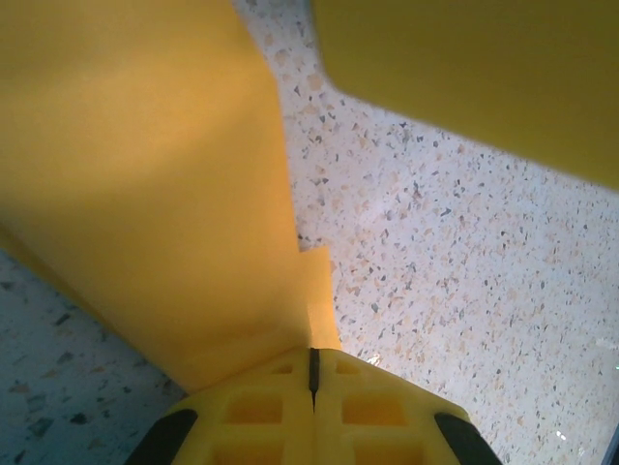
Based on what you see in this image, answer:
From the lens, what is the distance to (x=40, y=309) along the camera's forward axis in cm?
6.4

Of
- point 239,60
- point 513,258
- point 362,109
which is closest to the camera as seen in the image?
point 239,60

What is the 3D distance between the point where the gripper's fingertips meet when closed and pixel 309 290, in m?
0.020

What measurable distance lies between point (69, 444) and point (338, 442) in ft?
0.164

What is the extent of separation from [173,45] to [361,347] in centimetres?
8.7

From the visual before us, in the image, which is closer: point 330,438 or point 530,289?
point 330,438

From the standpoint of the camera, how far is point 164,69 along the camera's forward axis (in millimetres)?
67

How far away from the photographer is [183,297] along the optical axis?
7.3cm

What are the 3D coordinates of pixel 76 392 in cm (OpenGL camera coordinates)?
(-4.2, -2.9, -6.8)

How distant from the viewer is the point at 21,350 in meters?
0.063

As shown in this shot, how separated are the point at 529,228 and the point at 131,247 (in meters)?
0.156

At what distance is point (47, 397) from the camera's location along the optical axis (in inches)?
2.57

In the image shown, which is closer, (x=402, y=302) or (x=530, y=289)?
(x=402, y=302)

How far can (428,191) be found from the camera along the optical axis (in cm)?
12.0

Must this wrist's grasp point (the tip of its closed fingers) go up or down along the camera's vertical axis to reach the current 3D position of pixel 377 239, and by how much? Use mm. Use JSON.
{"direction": "up", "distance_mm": 32}

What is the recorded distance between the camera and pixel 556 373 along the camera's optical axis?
18.5 centimetres

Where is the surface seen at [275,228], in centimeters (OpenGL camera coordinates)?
(-0.8, 0.1, -8.5)

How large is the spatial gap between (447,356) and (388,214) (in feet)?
0.194

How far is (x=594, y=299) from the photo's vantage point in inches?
8.17

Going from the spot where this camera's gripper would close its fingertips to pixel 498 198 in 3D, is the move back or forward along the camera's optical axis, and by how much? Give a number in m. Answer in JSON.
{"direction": "forward", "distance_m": 0.050}

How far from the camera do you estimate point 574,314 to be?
192 millimetres

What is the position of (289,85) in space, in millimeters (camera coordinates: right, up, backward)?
(-5, 34, -88)

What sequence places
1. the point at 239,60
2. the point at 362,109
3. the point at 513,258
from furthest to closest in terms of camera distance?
the point at 513,258
the point at 362,109
the point at 239,60

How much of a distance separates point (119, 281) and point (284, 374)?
3.6 centimetres

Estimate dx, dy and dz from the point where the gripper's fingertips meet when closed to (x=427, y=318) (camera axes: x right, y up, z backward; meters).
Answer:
(0.038, 0.006, -0.031)

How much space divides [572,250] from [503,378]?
0.078 metres

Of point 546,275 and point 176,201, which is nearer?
point 176,201
